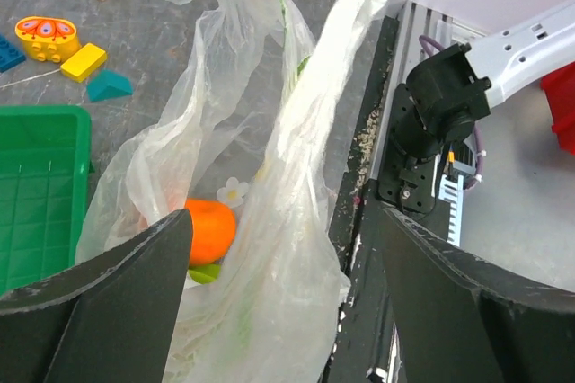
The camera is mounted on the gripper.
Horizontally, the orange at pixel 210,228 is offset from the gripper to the left.
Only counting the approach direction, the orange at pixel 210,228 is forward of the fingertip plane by 4 inches.
